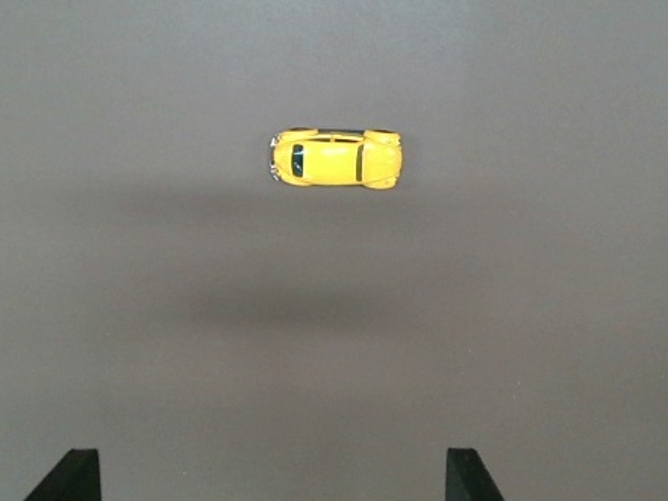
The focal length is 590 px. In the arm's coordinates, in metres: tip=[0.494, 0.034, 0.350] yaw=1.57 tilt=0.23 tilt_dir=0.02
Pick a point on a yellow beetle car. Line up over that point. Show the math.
Yellow beetle car: at (309, 158)
Spot straight below the gripper: (296, 183)
Offset right in the image ≈ 0.011 m
Offset up in the image ≈ 0.022 m
Image right, in the arm's axes = (cos(yaw), sin(yaw)) = (cos(1.57), sin(1.57)) = (0.001, 1.000)
Image up, in the arm's axes = (-sin(yaw), cos(yaw)) = (-1.000, 0.001)
Move = offset right * image right + offset up * image up = 0.011 * (0.001, 1.000) + 0.022 * (-1.000, 0.001) = (-0.022, 0.011) m
Target = tip + move = (0.494, 0.034) + (-0.022, 0.011) = (0.472, 0.045) m
Distance to move = sqrt((-0.022)^2 + 0.011^2) = 0.025 m
Lined up before moving (within 0.02 m)? 0.025 >= 0.02, so no
